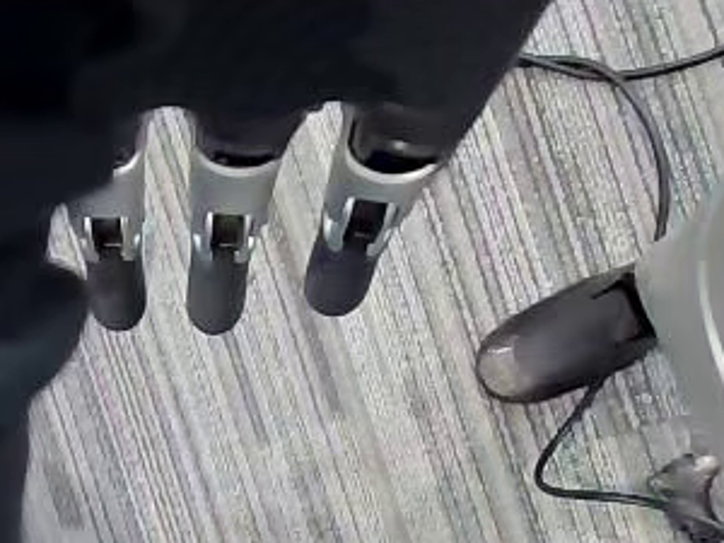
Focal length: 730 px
So how far away from us is the spot at (34, 491) in this picture? 66.3 centimeters
What's the 3D distance the spot at (264, 389) to the spot at (34, 491)? 27.0 centimeters
What's the depth to the spot at (611, 165)? 61.5 centimeters
For this image, determine the depth of the spot at (517, 505). 59.5 centimeters
distance from camera to the spot at (532, 327)? 57.8 centimeters
